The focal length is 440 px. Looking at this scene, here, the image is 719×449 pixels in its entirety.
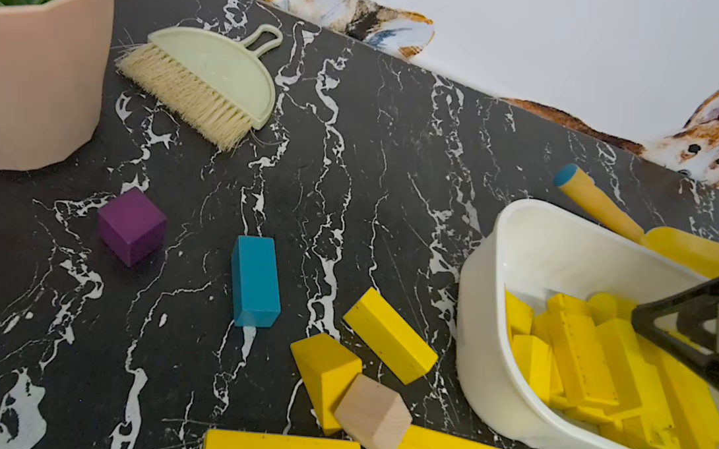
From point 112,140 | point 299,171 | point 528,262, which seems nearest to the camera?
point 112,140

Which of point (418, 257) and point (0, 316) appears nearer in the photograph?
point (0, 316)

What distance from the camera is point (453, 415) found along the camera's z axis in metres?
0.309

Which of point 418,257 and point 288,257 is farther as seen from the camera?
point 418,257

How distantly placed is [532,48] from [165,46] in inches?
15.66

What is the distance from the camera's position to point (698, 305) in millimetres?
310

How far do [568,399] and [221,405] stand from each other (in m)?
0.228

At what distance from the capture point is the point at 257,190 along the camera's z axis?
1.107 ft

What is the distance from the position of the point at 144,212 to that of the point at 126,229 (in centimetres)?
1.5

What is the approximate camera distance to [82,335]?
23.1 centimetres

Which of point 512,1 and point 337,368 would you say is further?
point 512,1

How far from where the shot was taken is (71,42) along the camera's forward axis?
0.213m

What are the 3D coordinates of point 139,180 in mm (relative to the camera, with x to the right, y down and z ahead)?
(-158, -29, 298)

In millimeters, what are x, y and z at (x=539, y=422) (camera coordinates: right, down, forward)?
(100, 107, 266)

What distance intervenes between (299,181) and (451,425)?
0.202 metres

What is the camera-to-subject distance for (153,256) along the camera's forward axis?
273 mm

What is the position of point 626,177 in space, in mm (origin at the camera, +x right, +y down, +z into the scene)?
(295, -47, 564)

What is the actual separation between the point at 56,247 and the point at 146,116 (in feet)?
0.408

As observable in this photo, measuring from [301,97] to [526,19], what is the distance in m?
0.270

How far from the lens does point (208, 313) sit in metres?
0.270

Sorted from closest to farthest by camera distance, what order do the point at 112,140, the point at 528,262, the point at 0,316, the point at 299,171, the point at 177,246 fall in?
1. the point at 0,316
2. the point at 177,246
3. the point at 112,140
4. the point at 299,171
5. the point at 528,262

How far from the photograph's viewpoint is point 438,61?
1.821 ft

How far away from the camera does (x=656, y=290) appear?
1.298 ft
